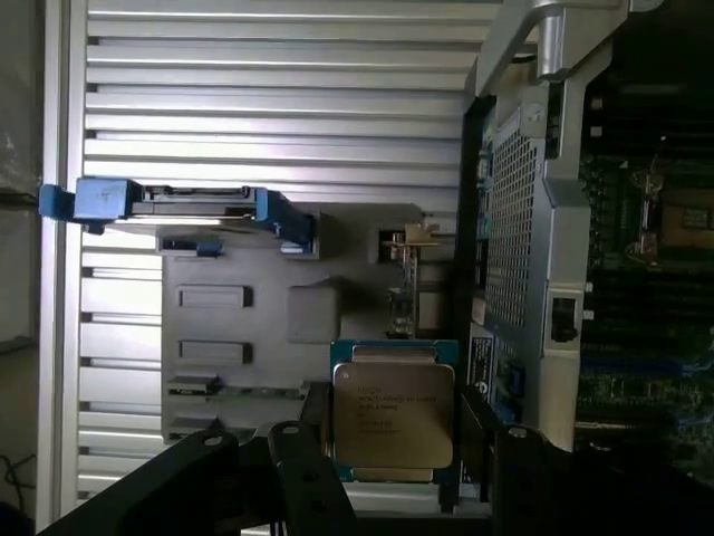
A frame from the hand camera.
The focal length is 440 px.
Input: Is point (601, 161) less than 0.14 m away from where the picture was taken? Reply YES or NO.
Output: NO.
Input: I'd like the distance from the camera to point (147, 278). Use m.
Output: 0.379 m.
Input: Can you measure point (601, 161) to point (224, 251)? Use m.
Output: 0.309 m.
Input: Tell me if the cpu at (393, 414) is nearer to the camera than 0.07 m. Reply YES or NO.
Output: NO.
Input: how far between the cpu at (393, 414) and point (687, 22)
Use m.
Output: 0.262 m.
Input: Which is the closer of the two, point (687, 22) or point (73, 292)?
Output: Point (687, 22).
